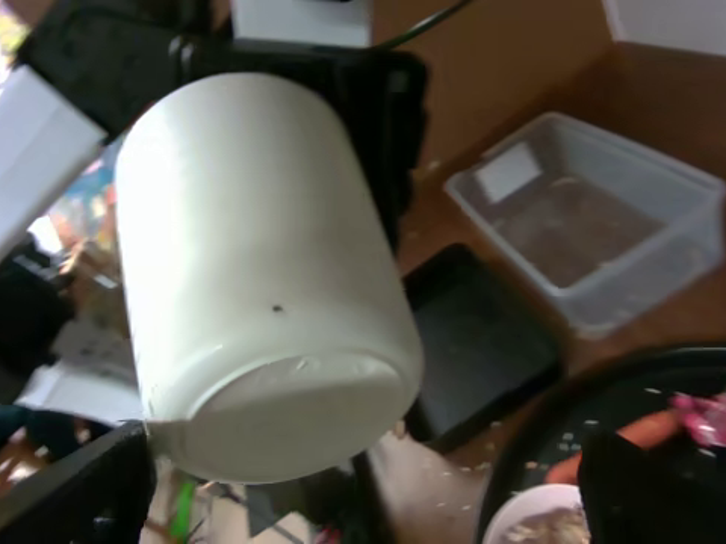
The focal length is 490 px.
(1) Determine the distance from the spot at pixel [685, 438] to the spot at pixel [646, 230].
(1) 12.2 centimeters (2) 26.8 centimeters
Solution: 2
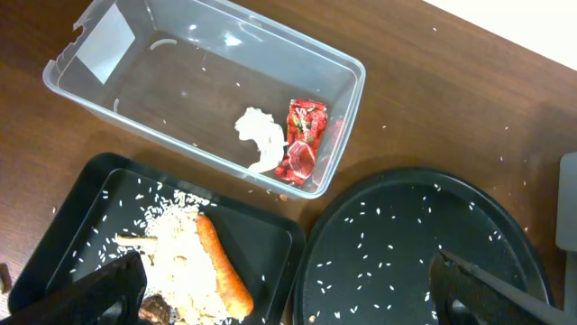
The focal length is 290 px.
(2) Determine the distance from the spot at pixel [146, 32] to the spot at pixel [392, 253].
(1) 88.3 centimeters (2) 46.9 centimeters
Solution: 2
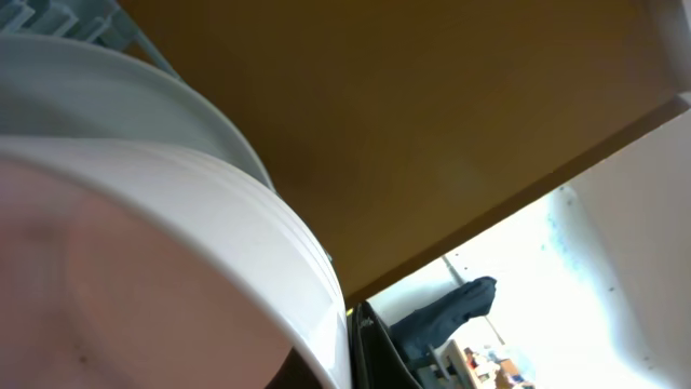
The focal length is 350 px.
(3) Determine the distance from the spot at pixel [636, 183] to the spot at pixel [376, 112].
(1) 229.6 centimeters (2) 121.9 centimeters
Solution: 2
